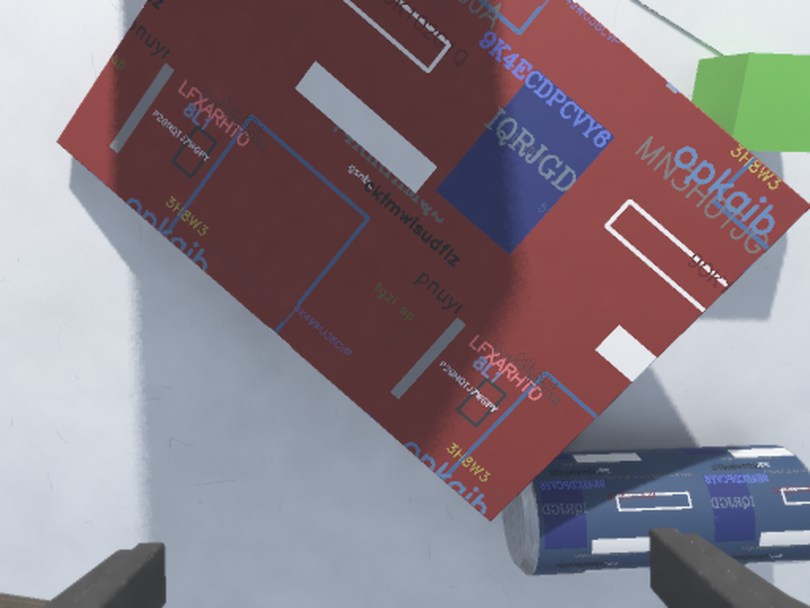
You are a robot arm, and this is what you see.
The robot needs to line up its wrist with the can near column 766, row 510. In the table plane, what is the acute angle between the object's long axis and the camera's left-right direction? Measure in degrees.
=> approx. 0°
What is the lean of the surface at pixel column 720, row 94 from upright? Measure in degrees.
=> approx. 0°
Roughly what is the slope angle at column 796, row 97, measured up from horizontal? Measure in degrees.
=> approx. 0°
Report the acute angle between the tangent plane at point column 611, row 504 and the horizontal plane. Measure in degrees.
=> approx. 43°
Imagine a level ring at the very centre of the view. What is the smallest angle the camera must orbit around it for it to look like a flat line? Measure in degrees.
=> approx. 71°
